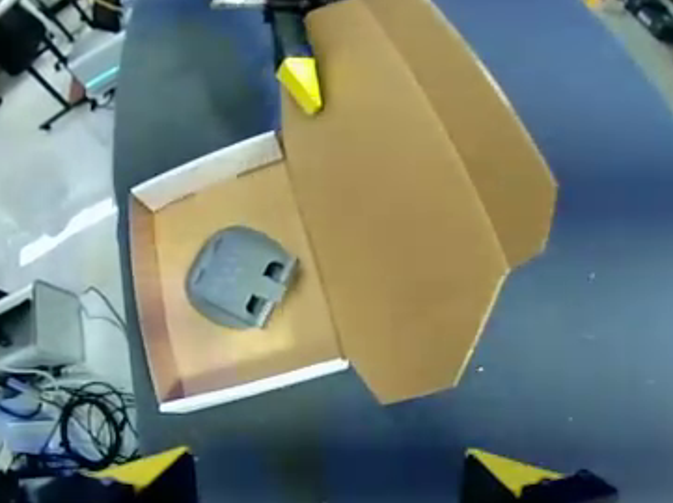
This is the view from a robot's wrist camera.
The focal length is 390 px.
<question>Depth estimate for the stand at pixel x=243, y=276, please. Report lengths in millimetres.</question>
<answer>300 millimetres or so.</answer>
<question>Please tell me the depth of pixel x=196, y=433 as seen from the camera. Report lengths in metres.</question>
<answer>0.278 metres, roughly.</answer>
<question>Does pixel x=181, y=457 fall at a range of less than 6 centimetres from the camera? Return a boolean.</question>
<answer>False</answer>
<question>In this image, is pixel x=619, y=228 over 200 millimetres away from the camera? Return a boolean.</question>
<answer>True</answer>
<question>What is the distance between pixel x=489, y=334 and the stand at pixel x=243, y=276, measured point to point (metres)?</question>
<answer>Around 0.200 metres, point to point.</answer>
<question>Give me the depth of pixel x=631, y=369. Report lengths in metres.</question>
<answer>Around 0.262 metres.</answer>
